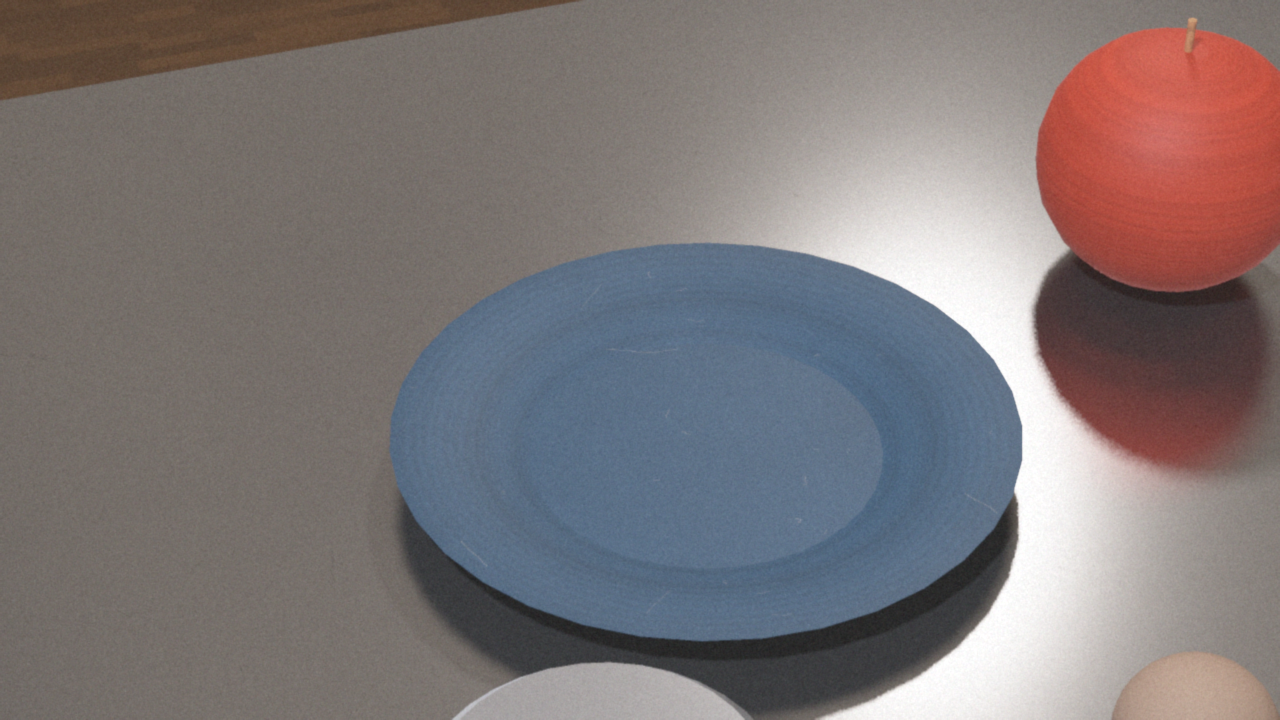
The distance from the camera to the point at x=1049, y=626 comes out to sixty-three centimetres.
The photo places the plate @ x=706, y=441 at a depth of sixty-nine centimetres.
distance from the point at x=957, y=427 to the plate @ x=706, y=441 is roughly seven centimetres
